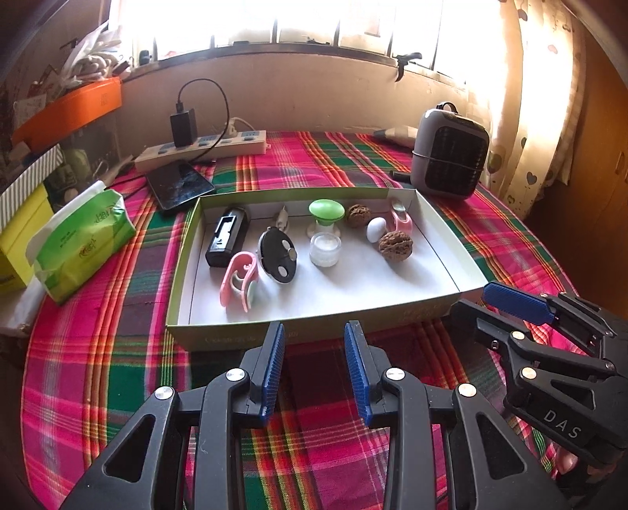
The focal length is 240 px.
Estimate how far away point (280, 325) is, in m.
0.113
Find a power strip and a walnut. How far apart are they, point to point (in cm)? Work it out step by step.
Power strip: pixel (249, 142), depth ~ 36.1 cm
Walnut: pixel (395, 245), depth ~ 20.5 cm
Offset in the image plane ~ 26.3 cm
Depth offset = 36.1 - 20.5 = 15.6 cm
Total distance = sqrt(offset in the image plane**2 + depth offset**2) = sqrt(26.3**2 + 15.6**2) = 30.6 cm
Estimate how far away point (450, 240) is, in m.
0.210
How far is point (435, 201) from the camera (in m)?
0.315
